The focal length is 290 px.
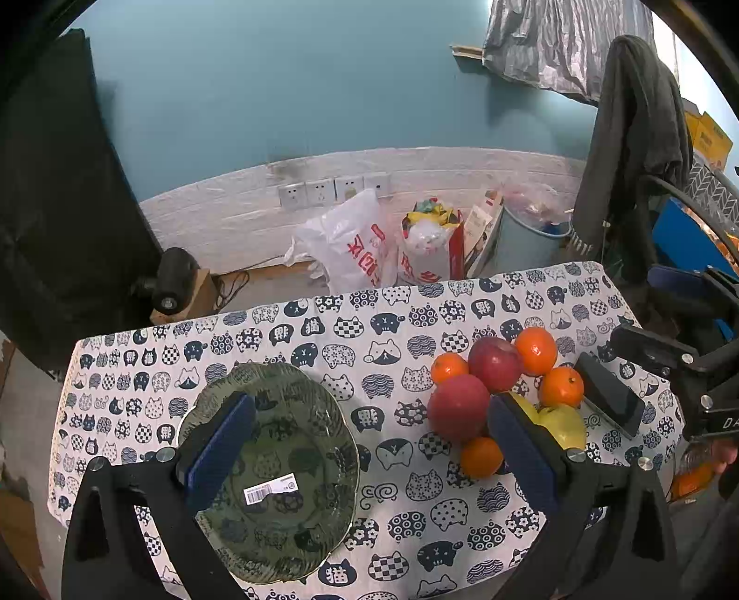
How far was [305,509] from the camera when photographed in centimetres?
23.4

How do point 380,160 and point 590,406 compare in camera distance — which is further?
point 380,160

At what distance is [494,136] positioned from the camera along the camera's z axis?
712mm

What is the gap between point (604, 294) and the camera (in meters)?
0.406

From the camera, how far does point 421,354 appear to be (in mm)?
373

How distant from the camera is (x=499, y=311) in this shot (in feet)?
1.331

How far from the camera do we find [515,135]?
706mm

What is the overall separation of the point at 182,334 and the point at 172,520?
1.403 ft

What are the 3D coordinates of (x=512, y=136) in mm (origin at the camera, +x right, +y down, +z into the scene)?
(445, -517, 708)

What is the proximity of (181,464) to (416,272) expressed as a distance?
0.784 metres

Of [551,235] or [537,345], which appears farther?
[551,235]

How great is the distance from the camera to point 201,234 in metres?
0.836

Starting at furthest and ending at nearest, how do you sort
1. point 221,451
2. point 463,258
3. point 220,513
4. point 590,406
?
1. point 463,258
2. point 590,406
3. point 220,513
4. point 221,451

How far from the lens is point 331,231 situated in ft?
2.485

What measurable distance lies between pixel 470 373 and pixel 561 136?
92.3 cm

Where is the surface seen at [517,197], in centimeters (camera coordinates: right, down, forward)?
(43.4, -30.6, 72.8)

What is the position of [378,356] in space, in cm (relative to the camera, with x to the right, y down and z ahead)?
(1.2, 7.4, 36.7)

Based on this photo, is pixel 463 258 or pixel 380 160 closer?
pixel 380 160

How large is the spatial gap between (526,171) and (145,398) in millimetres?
1169

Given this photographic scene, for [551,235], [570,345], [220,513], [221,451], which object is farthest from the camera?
[551,235]

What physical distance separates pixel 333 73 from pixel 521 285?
654 millimetres

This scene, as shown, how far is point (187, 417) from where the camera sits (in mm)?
291

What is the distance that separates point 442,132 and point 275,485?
0.878m
